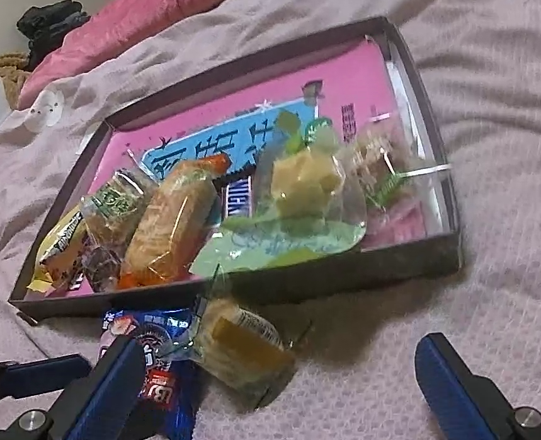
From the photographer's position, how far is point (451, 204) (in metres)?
0.14

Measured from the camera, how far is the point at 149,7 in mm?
651

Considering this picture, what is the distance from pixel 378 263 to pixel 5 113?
1.79 m

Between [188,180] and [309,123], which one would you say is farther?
[309,123]

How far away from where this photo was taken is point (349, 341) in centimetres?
15.9

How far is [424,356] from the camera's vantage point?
105 millimetres

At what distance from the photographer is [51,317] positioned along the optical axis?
0.24 metres

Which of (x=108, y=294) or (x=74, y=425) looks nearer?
(x=74, y=425)

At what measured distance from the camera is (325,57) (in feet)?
1.01

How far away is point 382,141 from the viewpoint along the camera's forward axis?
17.0 cm

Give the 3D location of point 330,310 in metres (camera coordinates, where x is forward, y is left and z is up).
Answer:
(0.172, -0.027, -0.041)

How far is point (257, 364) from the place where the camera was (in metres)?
0.16

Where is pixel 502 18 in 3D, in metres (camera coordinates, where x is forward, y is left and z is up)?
(0.218, -0.167, 0.150)

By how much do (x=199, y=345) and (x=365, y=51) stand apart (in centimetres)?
25.4

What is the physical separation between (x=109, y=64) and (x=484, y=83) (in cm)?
56.0

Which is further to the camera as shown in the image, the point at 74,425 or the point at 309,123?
the point at 309,123

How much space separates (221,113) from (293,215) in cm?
19.2

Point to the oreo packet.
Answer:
[159,365]
